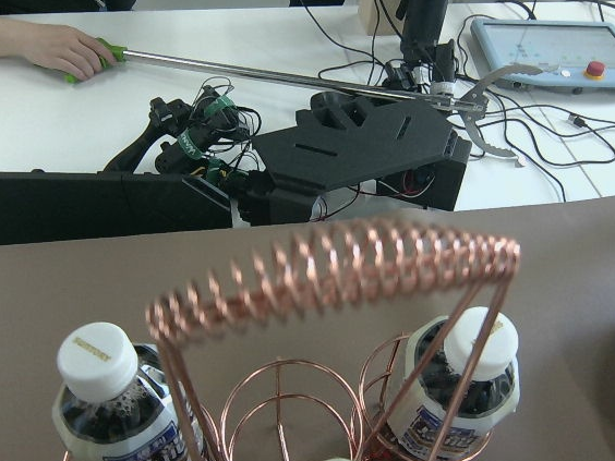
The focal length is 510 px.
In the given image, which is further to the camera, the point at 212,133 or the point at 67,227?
the point at 212,133

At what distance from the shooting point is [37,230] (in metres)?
0.572

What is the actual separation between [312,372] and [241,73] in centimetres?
58.8

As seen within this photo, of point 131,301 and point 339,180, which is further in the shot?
point 339,180

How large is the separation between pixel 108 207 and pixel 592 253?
0.526 m

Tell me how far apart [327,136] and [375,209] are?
14.4cm

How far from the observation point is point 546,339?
1.555 ft

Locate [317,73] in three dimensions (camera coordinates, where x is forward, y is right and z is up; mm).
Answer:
(944, 19, 291)

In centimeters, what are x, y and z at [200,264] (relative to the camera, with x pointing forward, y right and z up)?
(51.5, -10.9, -3.4)

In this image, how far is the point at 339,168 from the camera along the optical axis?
57.7cm

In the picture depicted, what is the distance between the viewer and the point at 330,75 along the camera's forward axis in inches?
37.03

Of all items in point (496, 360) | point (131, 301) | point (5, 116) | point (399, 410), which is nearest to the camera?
point (496, 360)

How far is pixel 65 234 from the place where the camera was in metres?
0.577

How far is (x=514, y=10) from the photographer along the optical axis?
113.1cm

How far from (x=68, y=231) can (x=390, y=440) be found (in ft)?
1.406

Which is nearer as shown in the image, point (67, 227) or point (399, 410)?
point (399, 410)

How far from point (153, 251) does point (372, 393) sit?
0.261 meters

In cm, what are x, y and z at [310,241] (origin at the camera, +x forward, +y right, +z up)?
(12.3, 0.1, -0.3)

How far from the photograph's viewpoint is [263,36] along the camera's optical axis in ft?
3.334

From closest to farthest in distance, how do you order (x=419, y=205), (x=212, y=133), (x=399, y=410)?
(x=399, y=410) → (x=212, y=133) → (x=419, y=205)

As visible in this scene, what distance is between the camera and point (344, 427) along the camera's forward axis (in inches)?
16.28

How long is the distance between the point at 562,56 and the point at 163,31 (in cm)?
77.5

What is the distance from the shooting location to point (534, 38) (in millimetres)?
997
